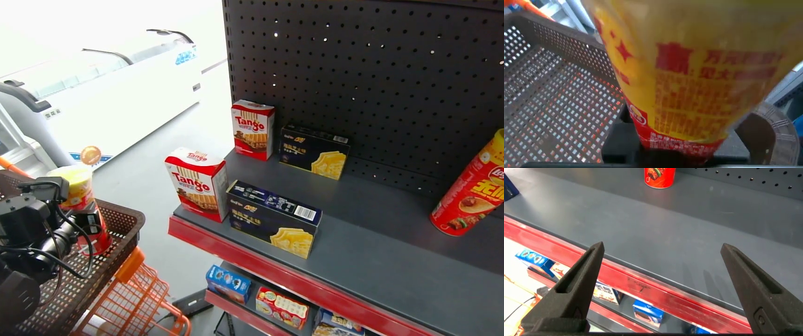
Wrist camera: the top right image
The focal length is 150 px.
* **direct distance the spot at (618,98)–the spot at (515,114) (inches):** 8
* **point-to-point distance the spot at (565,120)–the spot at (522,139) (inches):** 3
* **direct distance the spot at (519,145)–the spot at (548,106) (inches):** 3
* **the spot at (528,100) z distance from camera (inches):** 12
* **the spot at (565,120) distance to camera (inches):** 11
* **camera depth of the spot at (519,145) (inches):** 10
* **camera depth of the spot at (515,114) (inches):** 12
